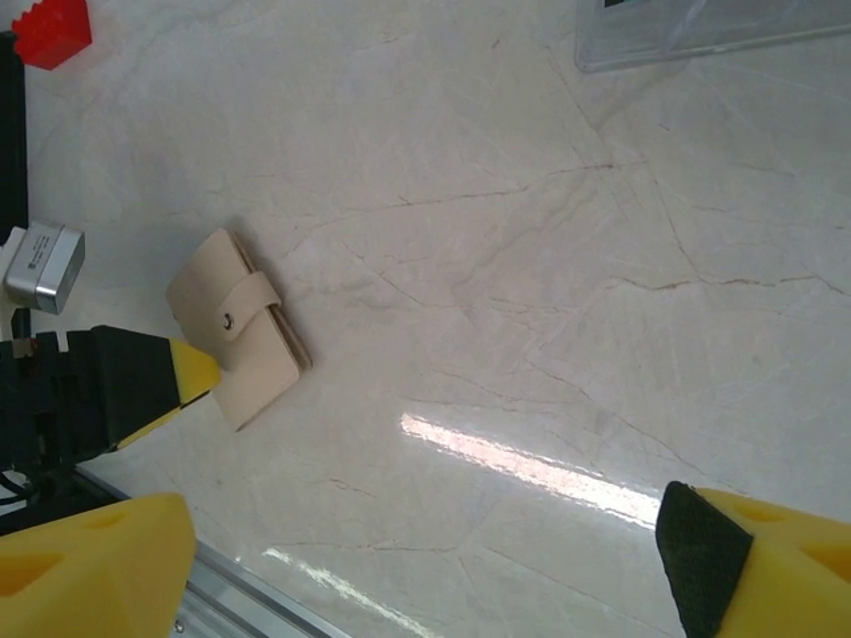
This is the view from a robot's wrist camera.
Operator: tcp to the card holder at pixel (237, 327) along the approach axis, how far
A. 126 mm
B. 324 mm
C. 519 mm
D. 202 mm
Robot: D. 202 mm
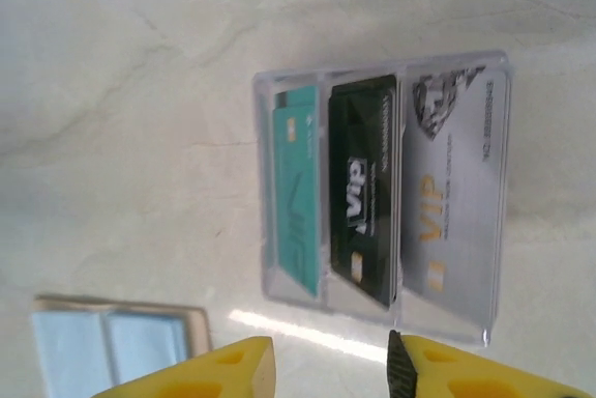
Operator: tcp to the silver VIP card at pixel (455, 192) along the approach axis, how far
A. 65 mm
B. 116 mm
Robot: A. 65 mm
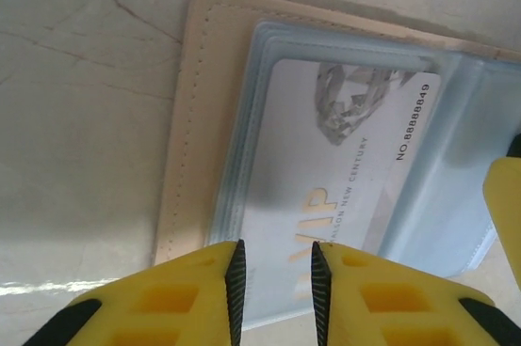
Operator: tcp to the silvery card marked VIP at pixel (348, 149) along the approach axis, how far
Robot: 22 mm
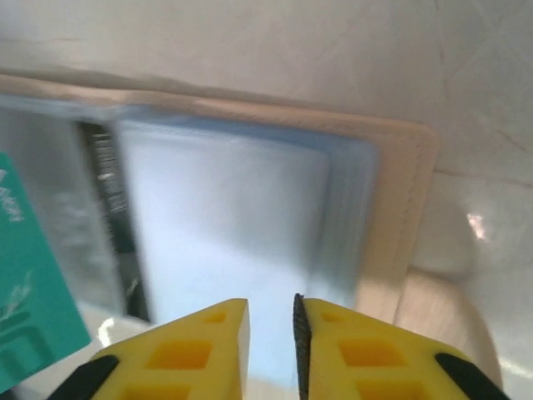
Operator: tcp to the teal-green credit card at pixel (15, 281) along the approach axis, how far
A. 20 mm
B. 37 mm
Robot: A. 20 mm
